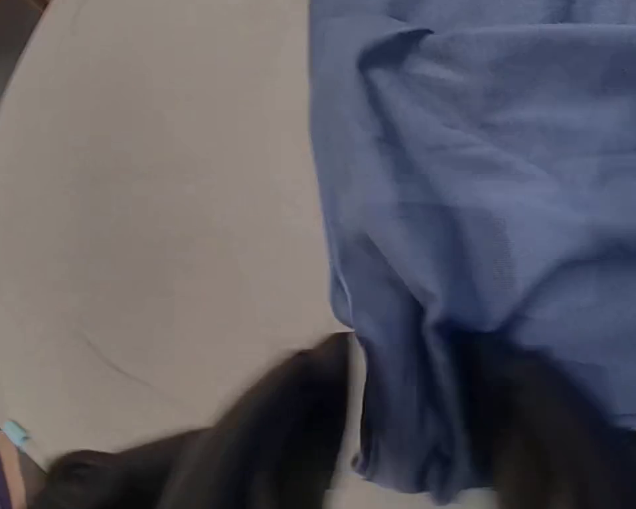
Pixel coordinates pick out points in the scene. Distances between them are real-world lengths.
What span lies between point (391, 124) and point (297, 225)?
5.5 centimetres

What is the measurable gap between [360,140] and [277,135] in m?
0.04

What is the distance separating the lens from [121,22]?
27.6 centimetres

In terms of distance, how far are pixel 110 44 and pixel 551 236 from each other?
0.36 m

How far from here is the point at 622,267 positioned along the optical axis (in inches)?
3.89

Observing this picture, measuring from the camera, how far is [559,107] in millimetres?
111

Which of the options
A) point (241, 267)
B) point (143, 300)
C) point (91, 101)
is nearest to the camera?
point (241, 267)

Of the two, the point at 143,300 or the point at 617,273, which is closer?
the point at 617,273

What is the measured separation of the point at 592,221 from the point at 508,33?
0.08 m

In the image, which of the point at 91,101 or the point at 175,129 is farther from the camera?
the point at 91,101

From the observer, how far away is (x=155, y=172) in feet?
0.64

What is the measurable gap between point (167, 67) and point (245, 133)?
10.0cm

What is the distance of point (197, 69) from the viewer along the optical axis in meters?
0.20

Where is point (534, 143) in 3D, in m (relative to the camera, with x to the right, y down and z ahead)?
(0.078, -0.039, 0.116)

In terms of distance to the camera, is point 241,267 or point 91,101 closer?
point 241,267

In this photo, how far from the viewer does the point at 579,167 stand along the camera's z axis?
4.20 inches

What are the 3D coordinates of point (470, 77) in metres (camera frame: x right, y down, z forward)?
(0.058, -0.069, 0.128)

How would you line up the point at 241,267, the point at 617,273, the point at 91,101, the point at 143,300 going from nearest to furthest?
the point at 617,273, the point at 241,267, the point at 143,300, the point at 91,101

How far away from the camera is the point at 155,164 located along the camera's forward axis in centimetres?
19.6

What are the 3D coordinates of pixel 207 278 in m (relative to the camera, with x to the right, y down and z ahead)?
(-0.049, 0.012, 0.165)

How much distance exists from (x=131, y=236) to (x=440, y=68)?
17.7 centimetres

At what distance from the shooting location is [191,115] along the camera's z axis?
19.0 centimetres

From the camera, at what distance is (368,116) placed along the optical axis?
5.66 inches
